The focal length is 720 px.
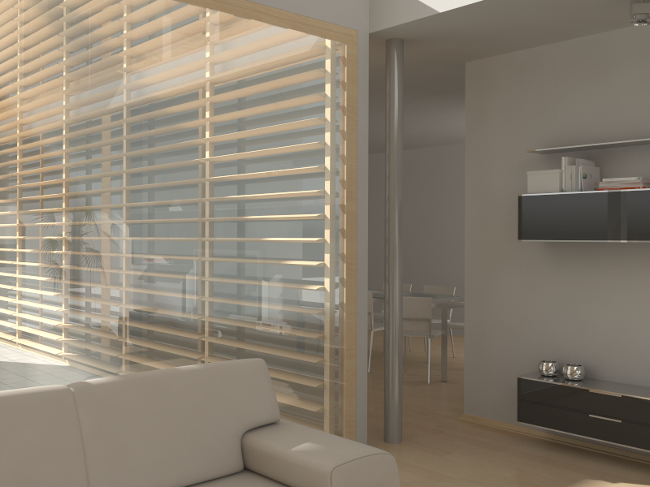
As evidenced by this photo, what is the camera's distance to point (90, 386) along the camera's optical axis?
2589mm

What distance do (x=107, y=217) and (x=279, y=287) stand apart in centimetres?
114

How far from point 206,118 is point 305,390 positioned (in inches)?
67.3

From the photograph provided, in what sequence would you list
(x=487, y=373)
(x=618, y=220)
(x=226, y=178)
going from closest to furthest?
(x=226, y=178)
(x=618, y=220)
(x=487, y=373)

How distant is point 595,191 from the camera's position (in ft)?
14.4

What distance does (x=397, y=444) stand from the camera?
15.7ft

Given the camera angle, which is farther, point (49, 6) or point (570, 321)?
point (570, 321)

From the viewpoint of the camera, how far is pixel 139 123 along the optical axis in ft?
11.7

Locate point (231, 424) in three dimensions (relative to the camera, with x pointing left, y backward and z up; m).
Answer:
(0.38, -2.88, -0.73)

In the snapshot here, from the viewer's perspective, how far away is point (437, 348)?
8.96m

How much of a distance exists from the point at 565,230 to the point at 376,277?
22.6 ft

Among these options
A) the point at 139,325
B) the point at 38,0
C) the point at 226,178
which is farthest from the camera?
the point at 226,178

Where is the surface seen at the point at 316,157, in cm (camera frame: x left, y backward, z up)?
(5, -438, 53)

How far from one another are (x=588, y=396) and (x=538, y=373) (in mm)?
480

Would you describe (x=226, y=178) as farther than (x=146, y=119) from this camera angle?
Yes

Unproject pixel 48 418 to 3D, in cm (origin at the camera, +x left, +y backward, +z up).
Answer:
(94, -243, -59)

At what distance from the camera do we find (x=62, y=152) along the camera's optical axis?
332 cm

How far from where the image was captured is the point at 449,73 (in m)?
5.82

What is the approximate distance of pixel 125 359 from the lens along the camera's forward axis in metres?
3.54

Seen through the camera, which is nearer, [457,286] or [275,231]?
[275,231]

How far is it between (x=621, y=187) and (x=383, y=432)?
2280 mm

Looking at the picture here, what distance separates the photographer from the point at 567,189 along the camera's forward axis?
15.0ft

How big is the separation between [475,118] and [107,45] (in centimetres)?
291
